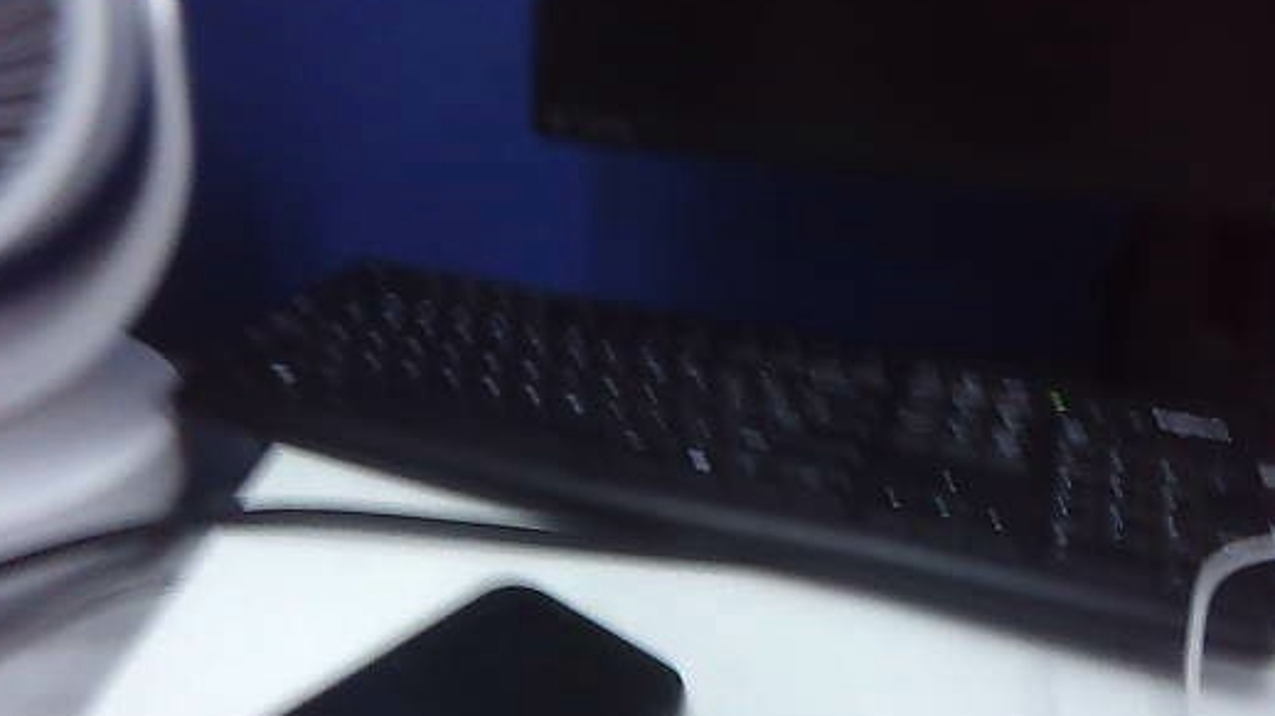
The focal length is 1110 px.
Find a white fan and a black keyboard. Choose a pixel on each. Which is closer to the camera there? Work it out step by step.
White fan: pixel (40, 92), depth ≈ 37.6 cm
Black keyboard: pixel (1035, 503), depth ≈ 42.4 cm
Depths: 37.6 < 42.4
Answer: white fan
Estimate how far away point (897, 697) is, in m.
0.374
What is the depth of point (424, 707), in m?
0.327
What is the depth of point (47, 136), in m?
0.371
